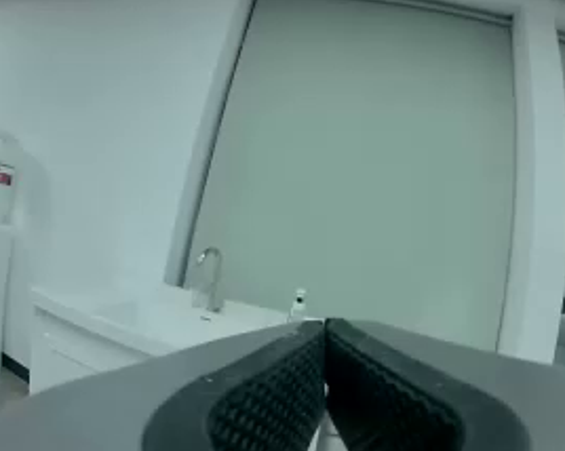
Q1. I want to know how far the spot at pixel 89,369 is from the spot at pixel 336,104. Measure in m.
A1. 1.51

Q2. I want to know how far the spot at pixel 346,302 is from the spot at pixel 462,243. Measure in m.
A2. 0.62

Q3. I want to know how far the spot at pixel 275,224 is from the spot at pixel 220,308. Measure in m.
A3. 0.46

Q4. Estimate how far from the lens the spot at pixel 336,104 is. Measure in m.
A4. 1.50

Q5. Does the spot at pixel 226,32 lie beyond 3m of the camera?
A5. no

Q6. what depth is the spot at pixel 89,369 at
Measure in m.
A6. 0.94

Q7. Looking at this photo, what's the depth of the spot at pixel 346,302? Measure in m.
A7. 1.44

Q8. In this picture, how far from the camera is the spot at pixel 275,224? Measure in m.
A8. 1.51

